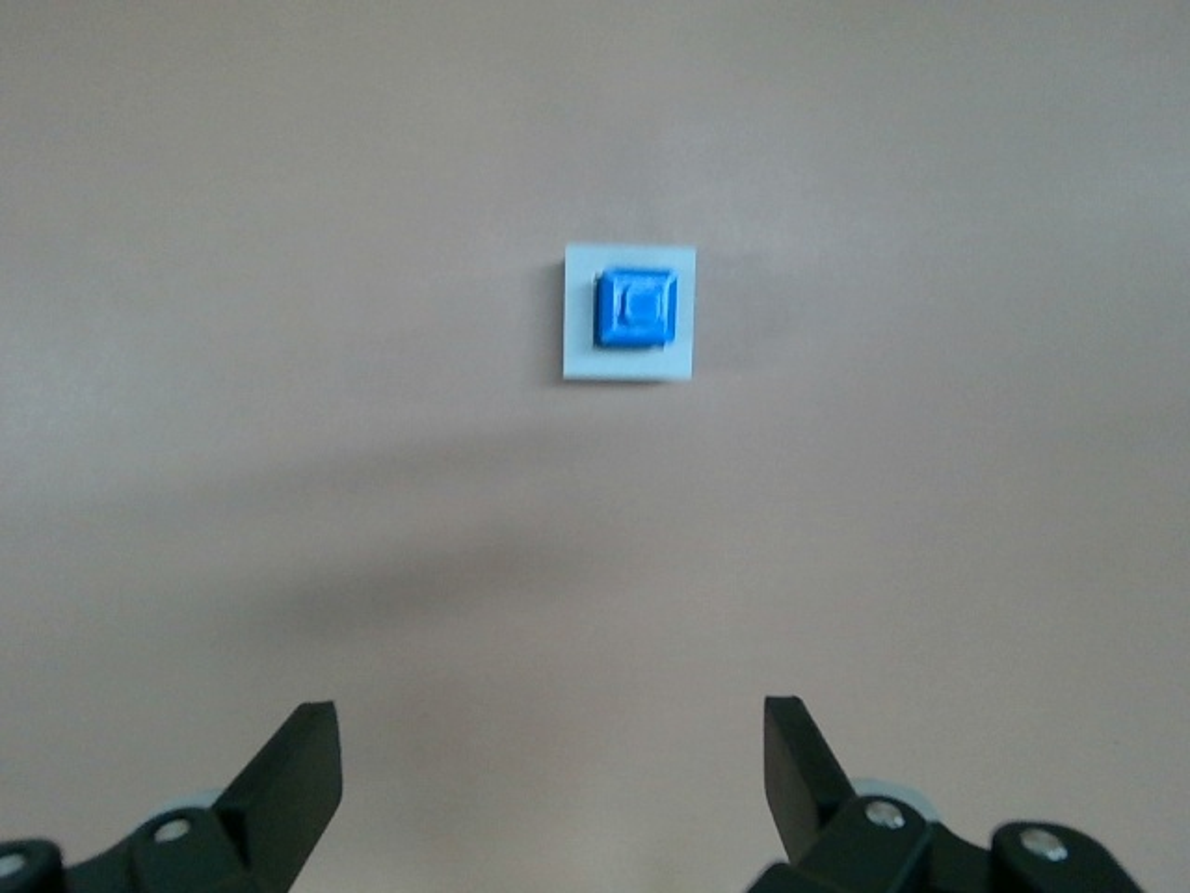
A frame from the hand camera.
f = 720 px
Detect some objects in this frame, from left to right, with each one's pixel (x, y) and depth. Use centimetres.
1. light blue square block: [582, 358]; 49.7 cm
2. blue plastic cube: [634, 309]; 46.1 cm

